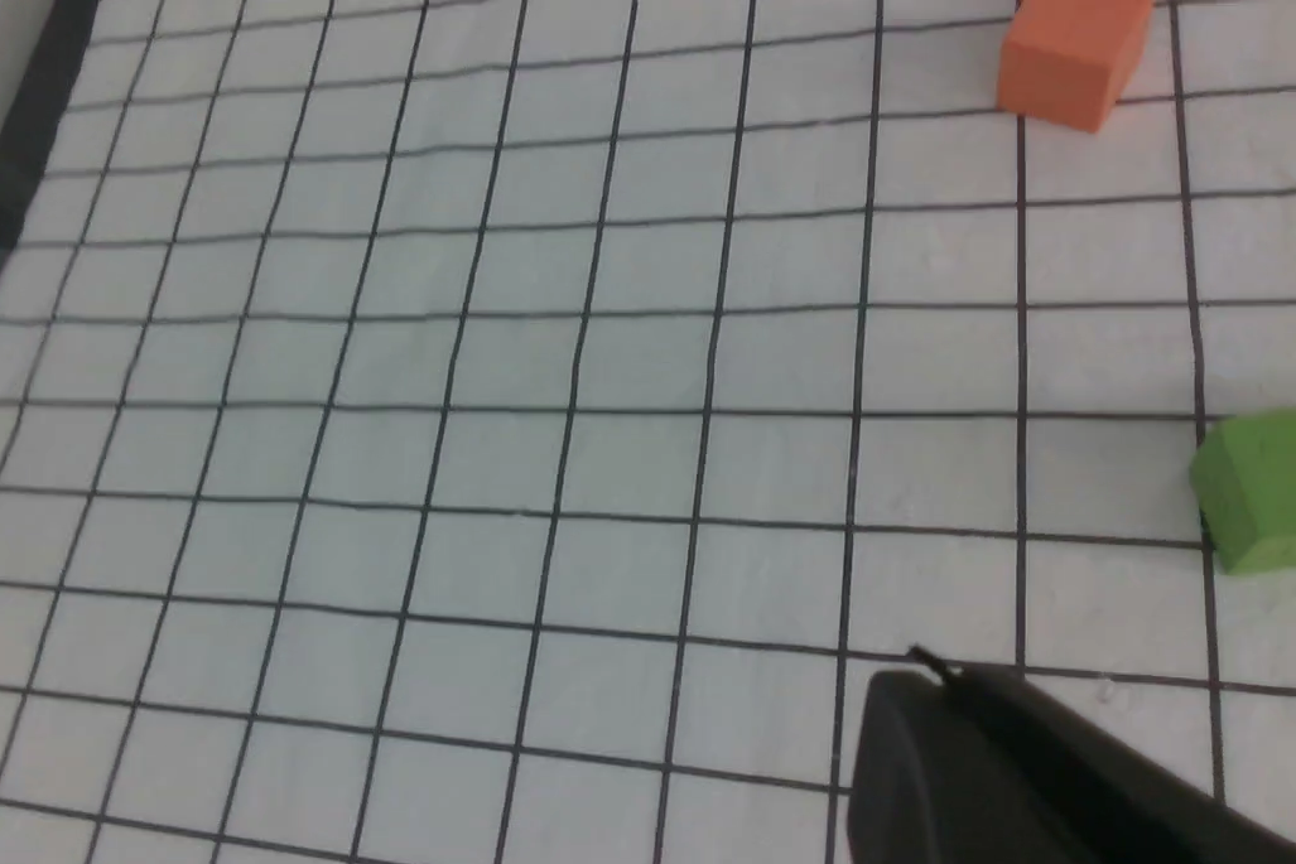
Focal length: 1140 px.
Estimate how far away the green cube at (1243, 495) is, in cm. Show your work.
Actual size ≈ 4.2 cm
Edges: (1243, 416), (1243, 573)
Size in the image = 573 − 416 = 157 px
Depth = focal length × actual size / size in the image = 1140 × 4.2 / 157 = 30.5 cm
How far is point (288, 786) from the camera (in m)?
0.384
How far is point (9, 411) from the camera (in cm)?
49.1
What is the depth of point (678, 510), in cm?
37.4
